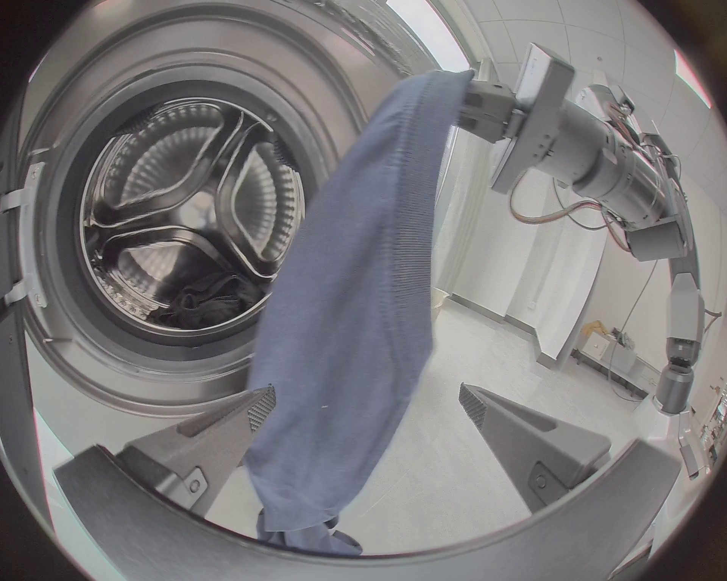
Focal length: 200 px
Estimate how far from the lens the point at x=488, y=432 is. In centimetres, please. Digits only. 6.6
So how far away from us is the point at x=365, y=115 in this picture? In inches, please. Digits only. 7.4
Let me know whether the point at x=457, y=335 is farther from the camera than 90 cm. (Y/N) Y
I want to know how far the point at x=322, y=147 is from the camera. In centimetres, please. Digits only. 18.4
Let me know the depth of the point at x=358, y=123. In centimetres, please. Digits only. 19.1
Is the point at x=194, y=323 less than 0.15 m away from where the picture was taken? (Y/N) N
